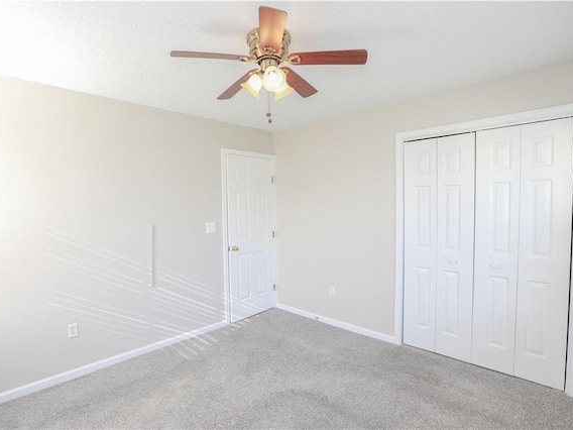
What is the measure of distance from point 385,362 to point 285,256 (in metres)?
1.77

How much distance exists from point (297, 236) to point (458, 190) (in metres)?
1.90

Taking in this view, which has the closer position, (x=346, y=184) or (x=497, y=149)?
(x=497, y=149)

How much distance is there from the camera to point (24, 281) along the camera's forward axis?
7.37 feet

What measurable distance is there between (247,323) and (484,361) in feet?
7.77

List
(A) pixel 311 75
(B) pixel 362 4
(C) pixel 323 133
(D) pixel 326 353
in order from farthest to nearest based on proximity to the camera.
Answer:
(C) pixel 323 133, (D) pixel 326 353, (A) pixel 311 75, (B) pixel 362 4

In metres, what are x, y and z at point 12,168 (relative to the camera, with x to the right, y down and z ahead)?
(-2.05, -0.35, 2.19)

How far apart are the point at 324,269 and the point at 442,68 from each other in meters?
2.32

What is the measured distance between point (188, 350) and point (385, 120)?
3.03 m

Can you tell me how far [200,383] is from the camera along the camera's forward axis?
2417mm

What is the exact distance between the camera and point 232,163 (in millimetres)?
3612

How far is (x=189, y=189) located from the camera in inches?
127

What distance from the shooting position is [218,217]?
350 cm

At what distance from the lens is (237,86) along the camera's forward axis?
1810 millimetres

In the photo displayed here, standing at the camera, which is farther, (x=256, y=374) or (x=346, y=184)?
(x=346, y=184)

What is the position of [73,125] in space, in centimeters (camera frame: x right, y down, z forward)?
(-179, -75, 246)

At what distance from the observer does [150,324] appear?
2.94m

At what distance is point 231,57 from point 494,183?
2279mm

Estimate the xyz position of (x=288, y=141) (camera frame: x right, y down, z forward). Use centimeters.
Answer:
(2, -96, 394)

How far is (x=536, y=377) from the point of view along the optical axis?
94.4 inches

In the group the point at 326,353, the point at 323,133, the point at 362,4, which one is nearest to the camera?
the point at 362,4

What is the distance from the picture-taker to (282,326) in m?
3.52
